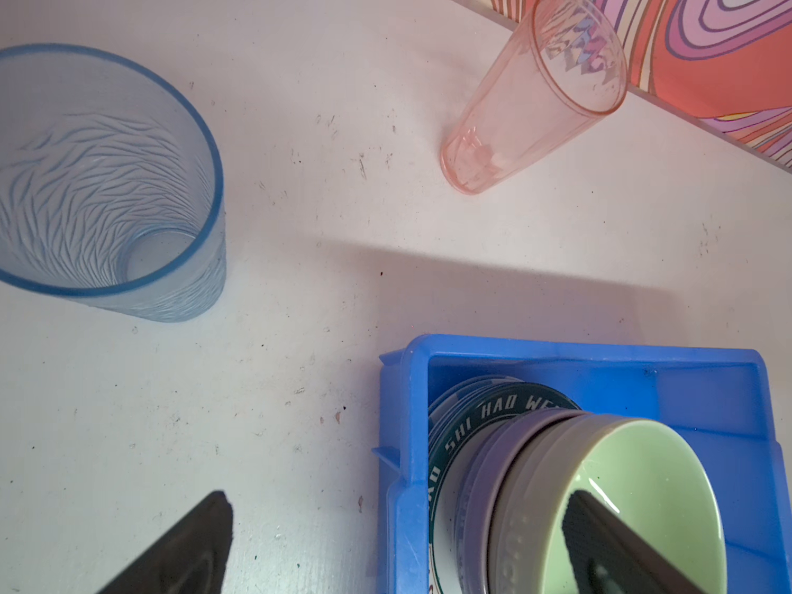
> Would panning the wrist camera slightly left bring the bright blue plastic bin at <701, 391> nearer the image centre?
No
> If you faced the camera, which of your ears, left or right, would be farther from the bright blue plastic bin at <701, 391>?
Right
